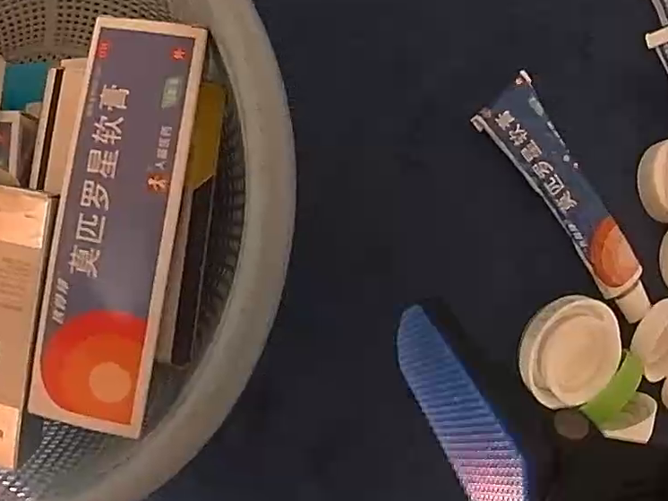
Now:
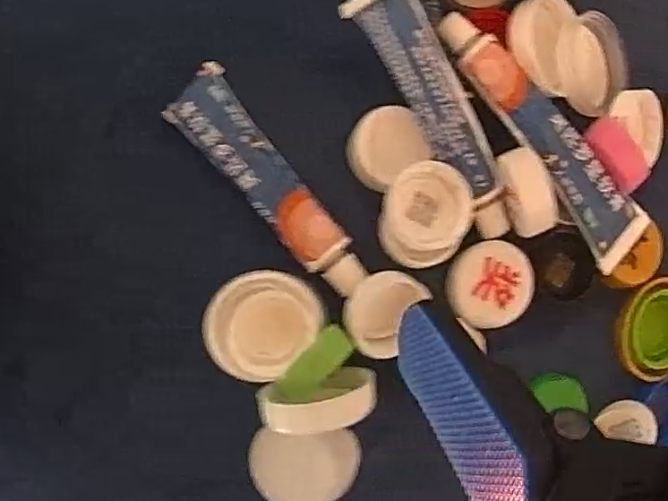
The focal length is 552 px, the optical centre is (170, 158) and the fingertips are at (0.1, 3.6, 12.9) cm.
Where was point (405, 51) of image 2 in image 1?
out of view
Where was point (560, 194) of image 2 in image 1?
out of view
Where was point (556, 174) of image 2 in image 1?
out of view
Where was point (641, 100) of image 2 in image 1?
out of view
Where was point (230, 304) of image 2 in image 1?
[550, 329]
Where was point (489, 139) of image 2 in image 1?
out of view
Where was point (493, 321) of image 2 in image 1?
out of view
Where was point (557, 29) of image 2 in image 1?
out of view
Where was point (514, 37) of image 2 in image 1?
out of view
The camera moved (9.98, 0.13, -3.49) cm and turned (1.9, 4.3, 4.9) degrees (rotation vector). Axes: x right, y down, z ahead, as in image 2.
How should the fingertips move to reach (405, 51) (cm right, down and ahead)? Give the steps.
Same point in image 1: out of view, so can't triangulate
Depth by eye ≈ 17.9 cm
Right of the camera ≈ 8.3 cm
Down from the camera ≈ -3.8 cm
Offset = (right, down, depth) − fingertips = (8.3, -3.8, 17.9) − (0.1, 3.6, 12.9) = (8.2, -7.4, 5.0) cm
Between the fingers? no
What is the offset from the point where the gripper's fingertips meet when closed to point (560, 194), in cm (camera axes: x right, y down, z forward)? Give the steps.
Same point in image 1: out of view, so can't triangulate
Depth by eye ≈ 15.9 cm
Right of the camera ≈ 13.8 cm
Down from the camera ≈ 1.3 cm
Offset = (right, down, depth) − fingertips = (13.8, 1.3, 15.9) − (0.1, 3.6, 12.9) = (13.7, -2.3, 3.0) cm
Between the fingers? no
